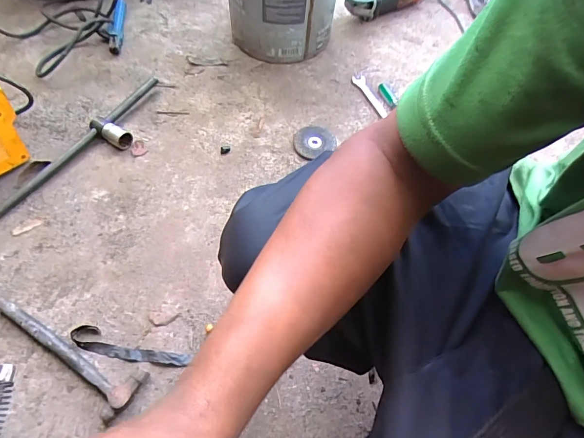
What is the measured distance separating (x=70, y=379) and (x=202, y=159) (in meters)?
0.49

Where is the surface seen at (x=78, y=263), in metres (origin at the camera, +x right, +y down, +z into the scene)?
(-0.400, 0.084, 0.696)

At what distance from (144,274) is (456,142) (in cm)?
61.4

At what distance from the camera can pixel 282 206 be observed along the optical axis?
1.139 feet

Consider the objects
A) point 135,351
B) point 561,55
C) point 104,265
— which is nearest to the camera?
point 561,55

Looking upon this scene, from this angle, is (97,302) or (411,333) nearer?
(411,333)

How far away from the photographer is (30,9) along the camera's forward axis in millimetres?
1049

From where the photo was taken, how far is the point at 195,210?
0.78m

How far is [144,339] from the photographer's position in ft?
2.08

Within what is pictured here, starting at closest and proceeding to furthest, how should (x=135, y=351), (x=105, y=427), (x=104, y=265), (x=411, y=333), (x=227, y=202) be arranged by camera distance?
(x=411, y=333), (x=105, y=427), (x=135, y=351), (x=104, y=265), (x=227, y=202)

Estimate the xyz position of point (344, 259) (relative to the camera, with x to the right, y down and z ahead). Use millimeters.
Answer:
(33, 26, 240)

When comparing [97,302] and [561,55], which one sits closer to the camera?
[561,55]

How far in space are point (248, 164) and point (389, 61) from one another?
1.624ft

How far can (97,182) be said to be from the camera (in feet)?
2.62

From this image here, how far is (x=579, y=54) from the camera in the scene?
0.607ft

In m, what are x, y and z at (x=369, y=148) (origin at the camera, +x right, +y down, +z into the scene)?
(0.053, -0.049, 0.265)

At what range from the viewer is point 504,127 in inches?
8.49

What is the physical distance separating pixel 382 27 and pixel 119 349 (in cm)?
104.2

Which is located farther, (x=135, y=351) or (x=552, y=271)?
(x=135, y=351)

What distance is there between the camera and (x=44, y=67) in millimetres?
935

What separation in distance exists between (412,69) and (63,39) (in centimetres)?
92.8

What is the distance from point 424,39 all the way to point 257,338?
1.08 metres

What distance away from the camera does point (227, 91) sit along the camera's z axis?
95.4 centimetres
